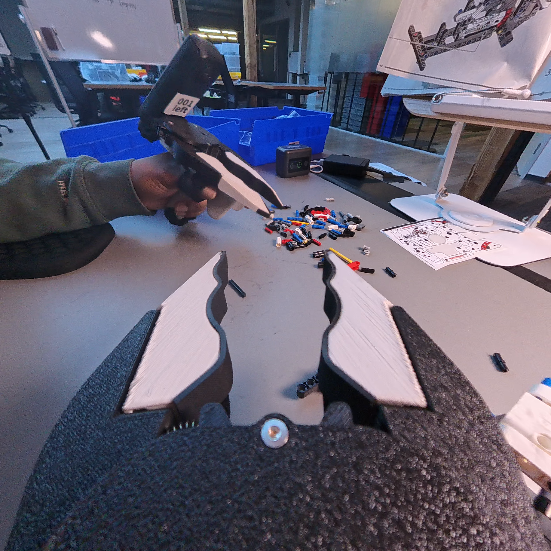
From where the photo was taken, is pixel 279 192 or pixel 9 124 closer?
pixel 279 192

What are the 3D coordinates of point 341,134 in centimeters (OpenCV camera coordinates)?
(125.1, -270.7, 464.9)

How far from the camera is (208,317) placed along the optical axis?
0.087m

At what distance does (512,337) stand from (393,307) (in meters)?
0.225

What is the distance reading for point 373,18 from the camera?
3854 mm

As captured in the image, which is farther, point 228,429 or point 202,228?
point 202,228

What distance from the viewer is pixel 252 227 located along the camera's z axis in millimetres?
381

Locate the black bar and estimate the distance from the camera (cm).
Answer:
(307,389), 17.4 cm

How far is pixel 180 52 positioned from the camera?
239 millimetres

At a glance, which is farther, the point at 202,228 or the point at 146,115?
the point at 202,228

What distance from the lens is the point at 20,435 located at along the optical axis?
159 millimetres

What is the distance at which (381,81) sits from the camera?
4173 millimetres

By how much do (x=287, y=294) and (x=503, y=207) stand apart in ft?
9.268

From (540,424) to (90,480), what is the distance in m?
0.146

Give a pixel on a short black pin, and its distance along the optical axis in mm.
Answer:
(237, 288), 266 mm

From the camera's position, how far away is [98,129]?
1.531 ft

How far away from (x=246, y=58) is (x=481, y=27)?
594.3cm

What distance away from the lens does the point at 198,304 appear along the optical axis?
9.4 cm

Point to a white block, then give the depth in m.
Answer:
(538,426), 0.091 m

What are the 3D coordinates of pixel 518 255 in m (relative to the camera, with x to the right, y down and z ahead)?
(0.327, -0.027, 0.325)
